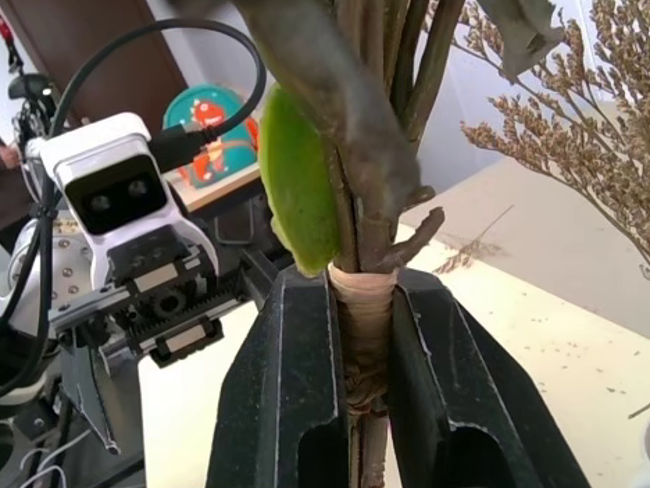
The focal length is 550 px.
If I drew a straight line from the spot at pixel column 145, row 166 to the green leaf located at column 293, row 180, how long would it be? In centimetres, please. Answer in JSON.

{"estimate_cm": 19.9}

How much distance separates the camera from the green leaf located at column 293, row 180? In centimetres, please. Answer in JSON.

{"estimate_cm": 7.2}

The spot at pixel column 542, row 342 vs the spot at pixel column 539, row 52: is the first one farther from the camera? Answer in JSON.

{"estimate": true}

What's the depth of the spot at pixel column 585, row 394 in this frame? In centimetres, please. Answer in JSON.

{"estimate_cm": 38.6}

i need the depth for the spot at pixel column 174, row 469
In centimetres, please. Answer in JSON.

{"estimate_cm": 47.4}

